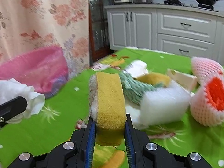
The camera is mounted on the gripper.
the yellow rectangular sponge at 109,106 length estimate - 7.0 cm
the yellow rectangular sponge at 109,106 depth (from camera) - 11.3 cm
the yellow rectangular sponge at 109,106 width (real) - 2.9 cm
